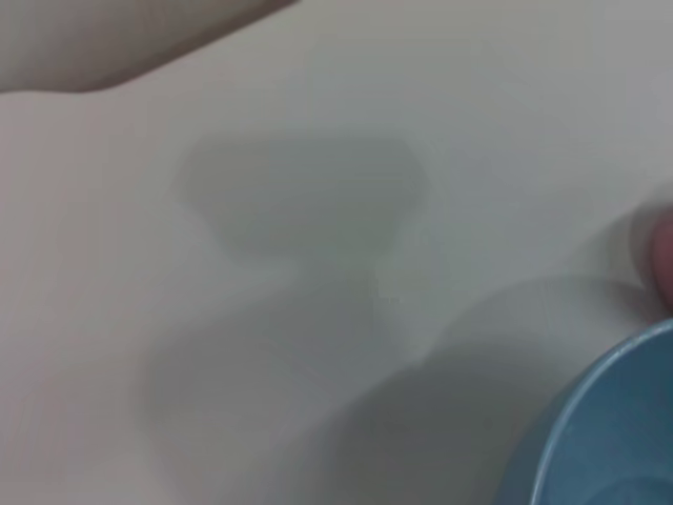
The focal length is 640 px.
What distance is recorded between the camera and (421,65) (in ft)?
0.966

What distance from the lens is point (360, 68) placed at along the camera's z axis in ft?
0.965

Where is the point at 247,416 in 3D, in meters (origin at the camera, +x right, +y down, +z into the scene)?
(-0.032, 0.062, 0.249)

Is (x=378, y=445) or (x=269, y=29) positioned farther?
(x=269, y=29)

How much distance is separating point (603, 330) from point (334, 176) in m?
0.127

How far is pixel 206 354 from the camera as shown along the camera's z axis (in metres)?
0.256

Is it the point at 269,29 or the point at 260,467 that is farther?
the point at 269,29

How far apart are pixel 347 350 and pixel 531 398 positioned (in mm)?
74

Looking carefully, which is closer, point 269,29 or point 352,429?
point 352,429

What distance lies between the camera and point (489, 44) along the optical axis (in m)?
0.298

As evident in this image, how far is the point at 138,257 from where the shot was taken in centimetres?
26.7

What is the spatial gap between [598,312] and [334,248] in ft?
0.361

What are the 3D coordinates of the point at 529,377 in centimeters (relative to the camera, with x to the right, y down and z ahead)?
(7.9, 4.8, 25.3)

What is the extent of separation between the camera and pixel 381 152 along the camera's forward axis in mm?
282

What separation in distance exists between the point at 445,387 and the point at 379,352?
29 millimetres

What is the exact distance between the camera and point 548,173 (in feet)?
0.917

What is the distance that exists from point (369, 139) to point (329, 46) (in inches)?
1.98

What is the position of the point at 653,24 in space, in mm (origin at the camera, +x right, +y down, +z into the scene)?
(151, -108, 302)

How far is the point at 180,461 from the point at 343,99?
16.7 centimetres

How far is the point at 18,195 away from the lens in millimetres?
275

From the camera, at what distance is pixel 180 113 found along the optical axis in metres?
0.287
